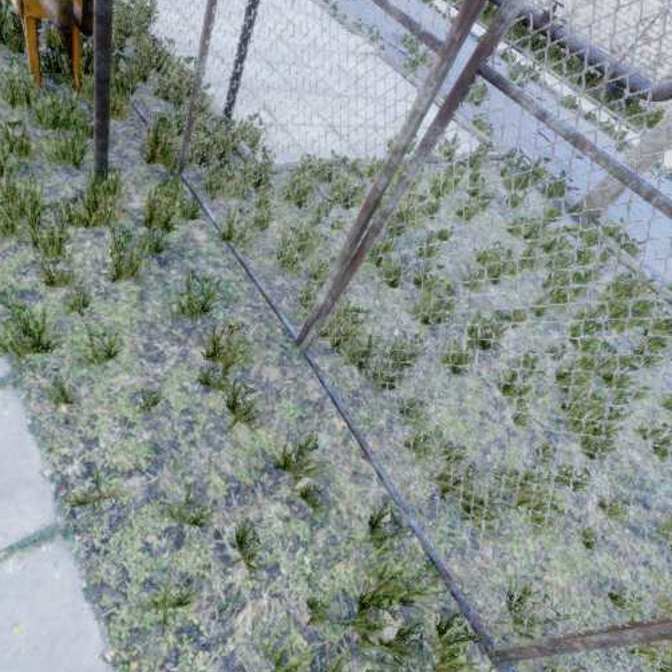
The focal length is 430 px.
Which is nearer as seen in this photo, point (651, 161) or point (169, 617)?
point (169, 617)

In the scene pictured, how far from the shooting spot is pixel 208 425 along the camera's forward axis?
9.82 ft

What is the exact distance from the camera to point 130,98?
4.92 m

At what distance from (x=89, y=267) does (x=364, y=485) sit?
109 inches

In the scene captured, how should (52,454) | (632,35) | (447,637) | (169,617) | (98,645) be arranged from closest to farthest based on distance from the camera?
(98,645) → (169,617) → (52,454) → (447,637) → (632,35)

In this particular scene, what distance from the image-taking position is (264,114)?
612 cm

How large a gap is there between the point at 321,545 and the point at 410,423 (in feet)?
4.25

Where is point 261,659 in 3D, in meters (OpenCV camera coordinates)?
(-0.41, 1.72, 2.37)

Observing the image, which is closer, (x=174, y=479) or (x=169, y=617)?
(x=169, y=617)

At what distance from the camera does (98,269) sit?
11.0ft

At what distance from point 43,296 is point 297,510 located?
241 centimetres

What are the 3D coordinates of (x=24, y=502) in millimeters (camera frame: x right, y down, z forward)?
(-1718, 912, 2297)

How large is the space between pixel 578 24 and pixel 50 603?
1191 inches

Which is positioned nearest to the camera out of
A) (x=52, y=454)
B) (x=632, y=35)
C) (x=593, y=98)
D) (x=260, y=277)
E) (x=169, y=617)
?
(x=169, y=617)

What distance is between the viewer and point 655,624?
2.13 metres

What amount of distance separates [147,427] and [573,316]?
220 inches

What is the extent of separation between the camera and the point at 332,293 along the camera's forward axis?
3201mm

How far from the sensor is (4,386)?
102 inches

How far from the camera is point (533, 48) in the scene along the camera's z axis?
2034 cm

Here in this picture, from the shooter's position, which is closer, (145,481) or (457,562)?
(145,481)

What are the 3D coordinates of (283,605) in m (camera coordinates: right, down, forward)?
(-0.32, 1.55, 2.56)

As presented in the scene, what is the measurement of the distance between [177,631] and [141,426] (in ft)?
3.84

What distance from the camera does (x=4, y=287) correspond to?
116 inches
